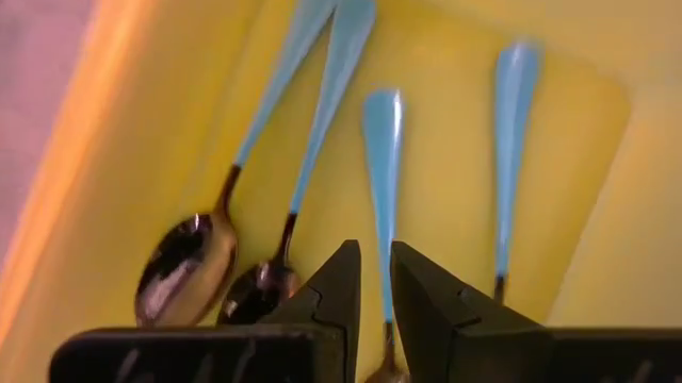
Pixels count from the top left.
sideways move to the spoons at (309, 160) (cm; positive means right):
-2.5
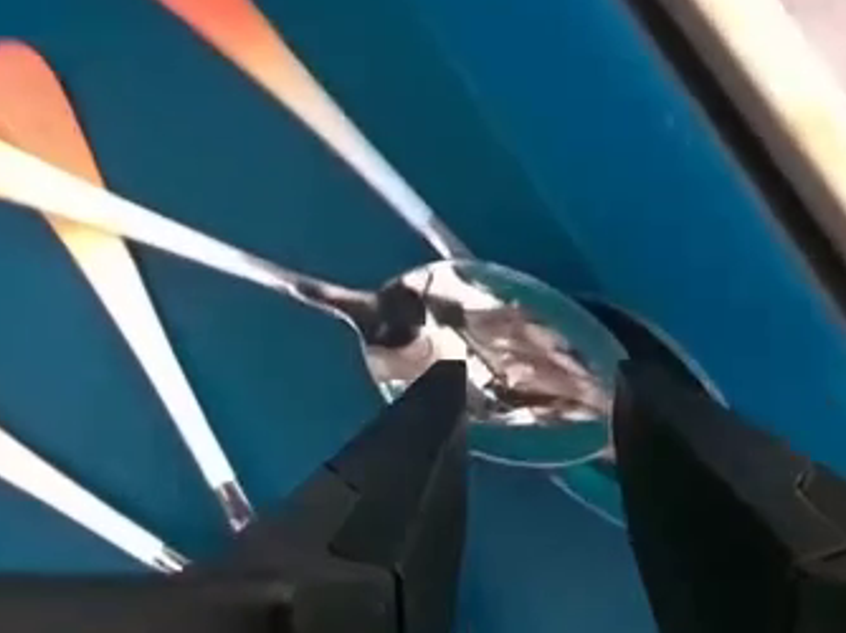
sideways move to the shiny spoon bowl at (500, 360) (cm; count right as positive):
-0.7
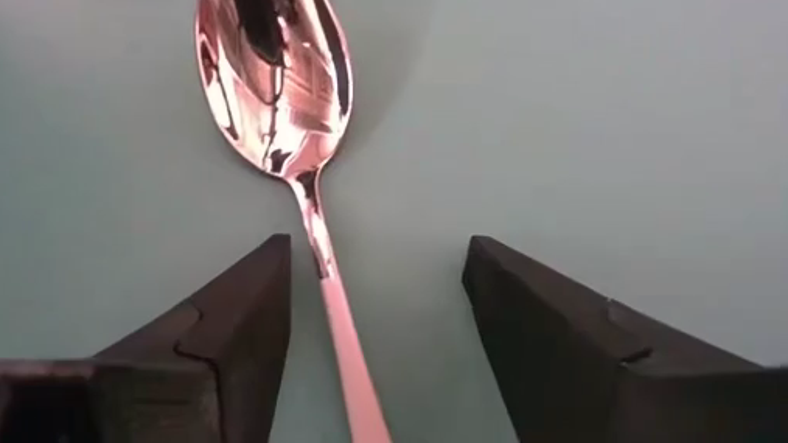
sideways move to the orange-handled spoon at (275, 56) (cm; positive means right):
-2.2
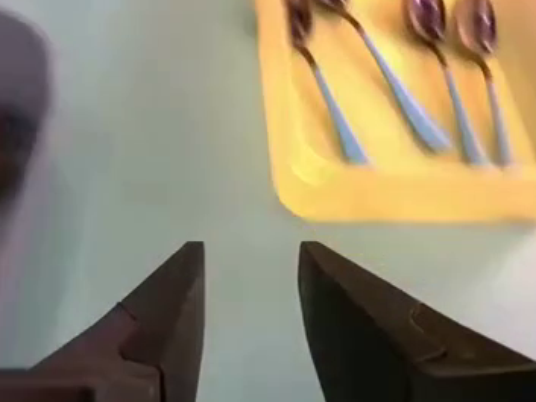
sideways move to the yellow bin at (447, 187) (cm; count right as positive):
+9.6
